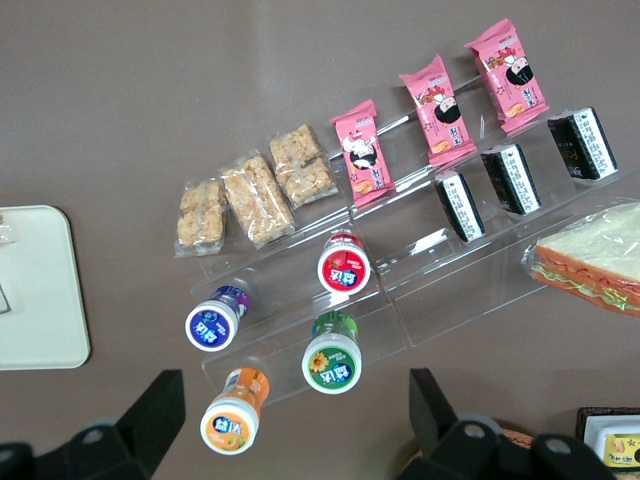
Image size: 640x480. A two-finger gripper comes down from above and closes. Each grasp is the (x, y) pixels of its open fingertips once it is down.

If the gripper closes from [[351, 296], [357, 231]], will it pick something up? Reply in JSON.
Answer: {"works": false, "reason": "blocked"}

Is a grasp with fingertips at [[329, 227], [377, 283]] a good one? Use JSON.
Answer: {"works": true}

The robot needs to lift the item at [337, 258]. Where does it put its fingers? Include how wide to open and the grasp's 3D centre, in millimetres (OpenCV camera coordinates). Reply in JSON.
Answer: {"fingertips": [[311, 262], [378, 265]], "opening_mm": 74, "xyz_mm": [23, 26, 431]}

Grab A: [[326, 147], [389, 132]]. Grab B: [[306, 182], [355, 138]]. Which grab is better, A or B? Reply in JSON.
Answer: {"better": "A", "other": "finger_hits_object"}

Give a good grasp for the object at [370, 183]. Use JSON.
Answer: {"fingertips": [[337, 164], [387, 148]]}

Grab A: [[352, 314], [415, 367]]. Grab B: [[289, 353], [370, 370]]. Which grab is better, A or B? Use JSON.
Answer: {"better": "B", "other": "misses"}

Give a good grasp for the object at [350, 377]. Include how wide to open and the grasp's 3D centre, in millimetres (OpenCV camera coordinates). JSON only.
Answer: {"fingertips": [[295, 348], [371, 355]], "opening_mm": 76, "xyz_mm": [8, 111, 384]}

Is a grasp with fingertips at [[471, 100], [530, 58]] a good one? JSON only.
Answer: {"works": true}

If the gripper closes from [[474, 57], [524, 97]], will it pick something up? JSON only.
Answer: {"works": false, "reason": "too_narrow"}

